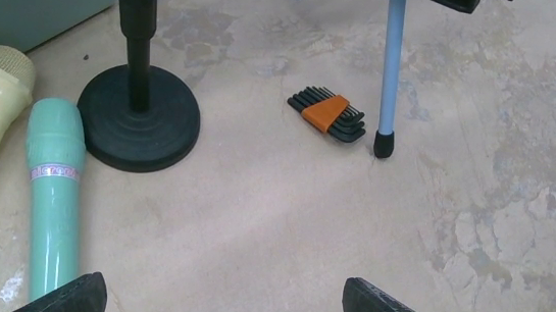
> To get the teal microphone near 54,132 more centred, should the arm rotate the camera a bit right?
no
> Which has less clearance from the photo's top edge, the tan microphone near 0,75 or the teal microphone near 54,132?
the tan microphone
